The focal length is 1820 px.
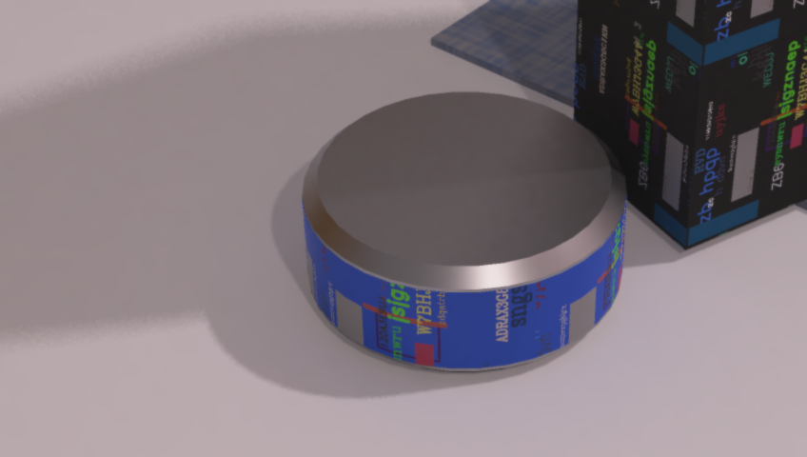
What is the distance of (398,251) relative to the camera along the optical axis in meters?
0.450

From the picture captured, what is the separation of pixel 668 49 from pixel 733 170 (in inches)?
1.63

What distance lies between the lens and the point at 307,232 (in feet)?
1.551

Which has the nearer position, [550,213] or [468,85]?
[550,213]

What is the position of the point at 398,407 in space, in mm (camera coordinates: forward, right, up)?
(457, -1, -45)

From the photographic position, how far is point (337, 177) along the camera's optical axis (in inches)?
18.72

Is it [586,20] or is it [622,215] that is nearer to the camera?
[622,215]

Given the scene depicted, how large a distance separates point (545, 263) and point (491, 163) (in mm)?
41

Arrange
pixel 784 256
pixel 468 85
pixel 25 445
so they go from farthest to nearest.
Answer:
pixel 468 85 > pixel 784 256 > pixel 25 445

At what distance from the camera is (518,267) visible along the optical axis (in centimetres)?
44.6

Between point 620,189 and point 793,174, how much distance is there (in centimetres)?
6.1

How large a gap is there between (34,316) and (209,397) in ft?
0.196

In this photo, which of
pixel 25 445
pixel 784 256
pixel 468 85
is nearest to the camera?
pixel 25 445

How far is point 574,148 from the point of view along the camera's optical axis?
19.01 inches

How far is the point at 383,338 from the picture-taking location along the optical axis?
0.462 meters

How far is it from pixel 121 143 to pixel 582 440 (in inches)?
7.25

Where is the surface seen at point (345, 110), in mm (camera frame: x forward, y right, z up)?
(562, -18, 36)

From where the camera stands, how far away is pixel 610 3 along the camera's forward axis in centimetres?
48.8

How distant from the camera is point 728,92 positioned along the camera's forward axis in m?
0.472

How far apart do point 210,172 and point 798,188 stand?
170mm

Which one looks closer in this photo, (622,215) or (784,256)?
(622,215)

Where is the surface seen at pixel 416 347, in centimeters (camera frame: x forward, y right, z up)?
(45.9, 0.3, -3.0)

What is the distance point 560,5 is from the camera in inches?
23.72
